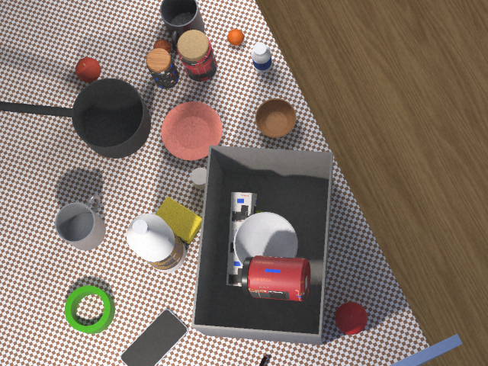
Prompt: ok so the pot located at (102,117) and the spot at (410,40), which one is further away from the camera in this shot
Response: spot at (410,40)

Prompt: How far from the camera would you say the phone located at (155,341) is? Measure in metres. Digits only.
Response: 2.04

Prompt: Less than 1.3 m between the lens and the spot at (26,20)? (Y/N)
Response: N

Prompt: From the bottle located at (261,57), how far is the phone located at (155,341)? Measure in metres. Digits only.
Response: 0.69

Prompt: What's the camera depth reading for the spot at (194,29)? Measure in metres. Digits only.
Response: 2.15

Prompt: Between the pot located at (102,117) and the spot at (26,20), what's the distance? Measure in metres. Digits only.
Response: 0.33

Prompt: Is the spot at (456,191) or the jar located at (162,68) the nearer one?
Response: jar located at (162,68)

